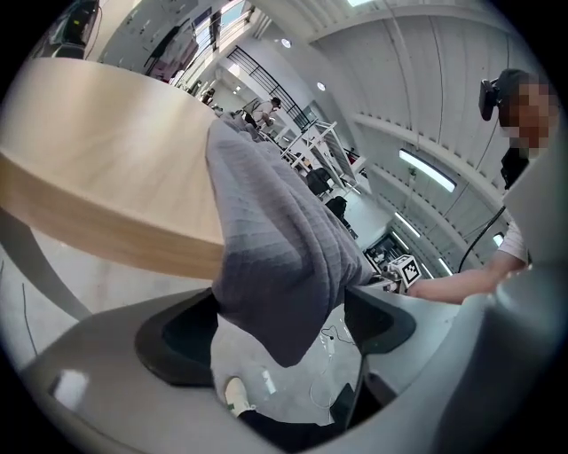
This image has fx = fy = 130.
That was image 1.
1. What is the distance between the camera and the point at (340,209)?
I'd estimate 2.82 meters.
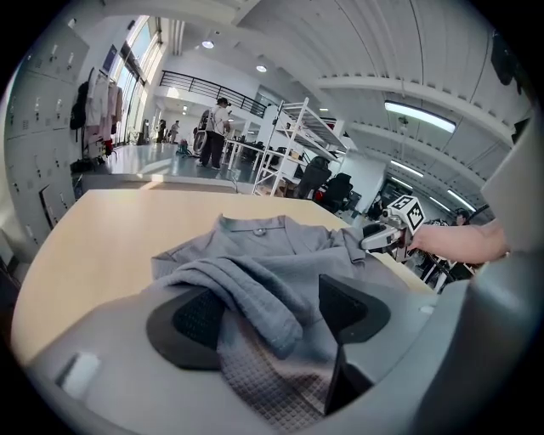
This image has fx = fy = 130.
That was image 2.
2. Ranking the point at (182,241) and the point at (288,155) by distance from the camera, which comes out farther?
the point at (288,155)
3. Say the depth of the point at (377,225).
0.30 meters from the camera.
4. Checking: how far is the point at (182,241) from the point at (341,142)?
That's roughly 3.40 meters.
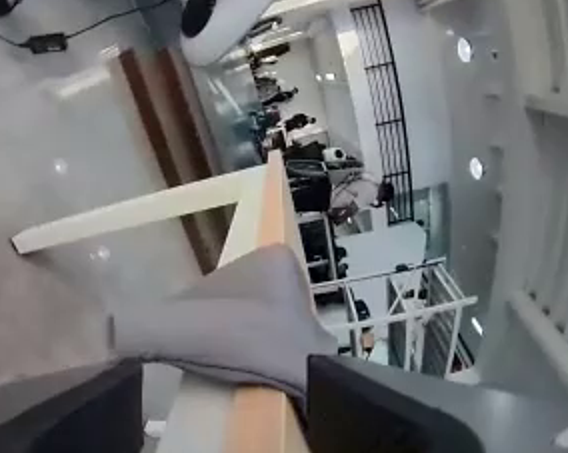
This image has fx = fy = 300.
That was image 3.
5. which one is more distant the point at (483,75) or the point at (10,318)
the point at (483,75)
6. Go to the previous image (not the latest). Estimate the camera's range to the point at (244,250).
It's about 0.23 meters away.
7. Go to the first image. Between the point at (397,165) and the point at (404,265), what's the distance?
Estimated: 3.90 meters.
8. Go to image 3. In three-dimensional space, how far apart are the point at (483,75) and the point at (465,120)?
Roughly 1.24 meters.
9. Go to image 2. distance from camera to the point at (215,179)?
Estimated at 2.11 meters.
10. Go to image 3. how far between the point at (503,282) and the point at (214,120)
Close to 3.27 meters.
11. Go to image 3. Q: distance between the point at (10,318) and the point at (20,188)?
Roughly 0.42 meters in a straight line.
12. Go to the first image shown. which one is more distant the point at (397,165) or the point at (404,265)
It's the point at (397,165).
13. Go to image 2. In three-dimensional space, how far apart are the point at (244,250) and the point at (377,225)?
My estimate is 0.35 meters.
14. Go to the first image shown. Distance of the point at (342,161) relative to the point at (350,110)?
Somewhere around 1.24 meters.
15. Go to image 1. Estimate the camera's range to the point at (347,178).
Maybe 3.76 meters.
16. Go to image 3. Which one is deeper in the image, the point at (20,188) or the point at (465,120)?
The point at (465,120), by depth.
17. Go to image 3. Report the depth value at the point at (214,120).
Maybe 2.30 meters.
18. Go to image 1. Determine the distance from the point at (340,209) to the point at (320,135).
Roughly 1.57 meters.
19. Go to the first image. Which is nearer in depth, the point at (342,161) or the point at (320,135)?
The closer one is the point at (320,135).
